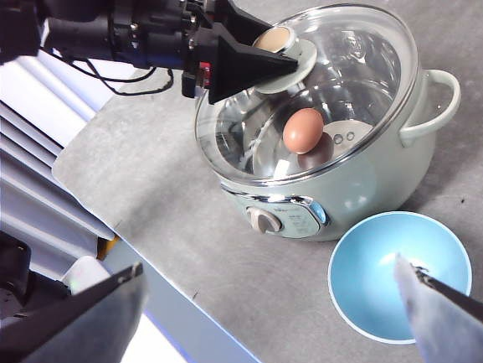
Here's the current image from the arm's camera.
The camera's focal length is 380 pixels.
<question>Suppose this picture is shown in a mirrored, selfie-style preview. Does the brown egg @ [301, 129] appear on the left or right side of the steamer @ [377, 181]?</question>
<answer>right</answer>
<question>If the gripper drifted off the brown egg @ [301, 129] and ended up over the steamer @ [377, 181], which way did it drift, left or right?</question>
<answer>right</answer>
